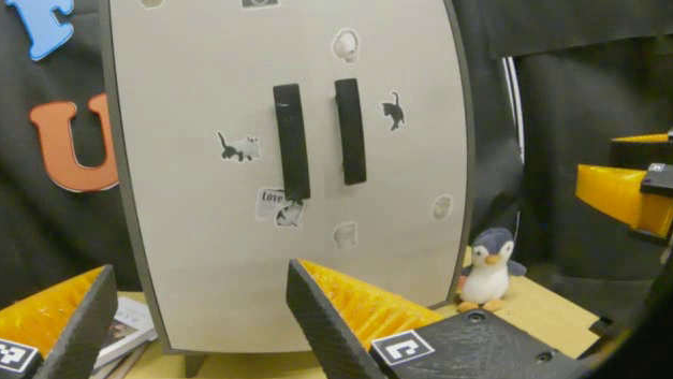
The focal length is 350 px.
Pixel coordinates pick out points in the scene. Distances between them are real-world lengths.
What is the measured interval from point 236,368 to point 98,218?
0.656 m

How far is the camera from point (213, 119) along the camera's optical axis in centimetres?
38.1

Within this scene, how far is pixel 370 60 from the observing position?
0.415m

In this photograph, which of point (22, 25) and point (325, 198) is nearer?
point (325, 198)

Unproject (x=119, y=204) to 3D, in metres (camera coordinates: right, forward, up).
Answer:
(-0.618, 0.860, -0.076)

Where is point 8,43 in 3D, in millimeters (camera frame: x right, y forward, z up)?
(-931, 560, 454)

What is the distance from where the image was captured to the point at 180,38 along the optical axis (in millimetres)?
342

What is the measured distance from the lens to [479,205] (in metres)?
1.172

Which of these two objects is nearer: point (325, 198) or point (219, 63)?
point (219, 63)

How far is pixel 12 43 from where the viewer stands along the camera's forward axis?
1.870 feet

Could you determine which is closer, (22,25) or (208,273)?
(208,273)

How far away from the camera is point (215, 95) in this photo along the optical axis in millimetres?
373

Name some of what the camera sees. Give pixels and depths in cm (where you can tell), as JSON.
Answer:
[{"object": "toy penguin", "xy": [488, 267]}, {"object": "pale cabinet", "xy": [268, 81], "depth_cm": 38.5}]

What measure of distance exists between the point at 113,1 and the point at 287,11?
23.3 centimetres

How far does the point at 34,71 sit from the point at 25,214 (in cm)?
52.7

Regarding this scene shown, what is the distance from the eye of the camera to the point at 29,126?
0.680 meters

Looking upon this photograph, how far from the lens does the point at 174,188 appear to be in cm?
39.3

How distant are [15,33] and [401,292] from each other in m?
1.240
